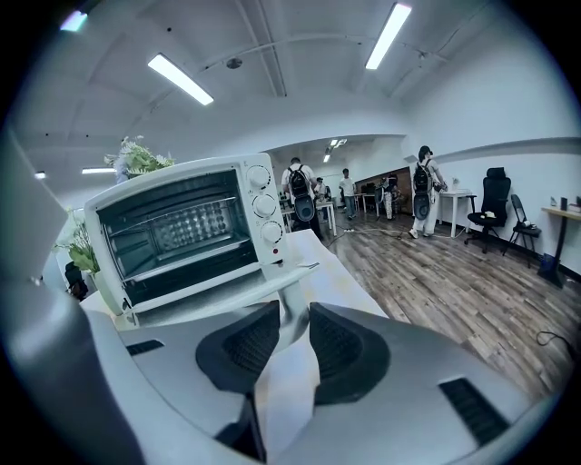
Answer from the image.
**Give the depth of the spot at (308, 133) relative to the camera. Use a full sentence.**
The scene depth at the spot at (308, 133) is 2.73 meters.

**Of the two, the spot at (299, 236) and the spot at (334, 126), which one is farther back? Use a full sentence.**
Comparing how far the spot at (299, 236) and the spot at (334, 126) are from the camera, the farther is the spot at (334, 126).

**I want to know how far the spot at (351, 285) is from the camera. Use a full sentence.**
In camera coordinates, the spot at (351, 285) has a depth of 0.22 meters.

**How far back from the lens is the spot at (263, 142)? Use a full sentence.**
The distance from the camera to the spot at (263, 142) is 2.83 meters.

**The spot at (308, 133) to the spot at (351, 285), how far? Use a full sentence.**
Measured in 3D, the distance from the spot at (308, 133) to the spot at (351, 285) is 3.49 meters.

**Depth reading at the spot at (185, 132)? Use a full sentence.**
The camera is separated from the spot at (185, 132) by 2.60 meters.

**What's the distance from my viewpoint to the spot at (252, 109)? Use a full sentence.**
In this image, the depth of the spot at (252, 109) is roughly 2.54 meters.

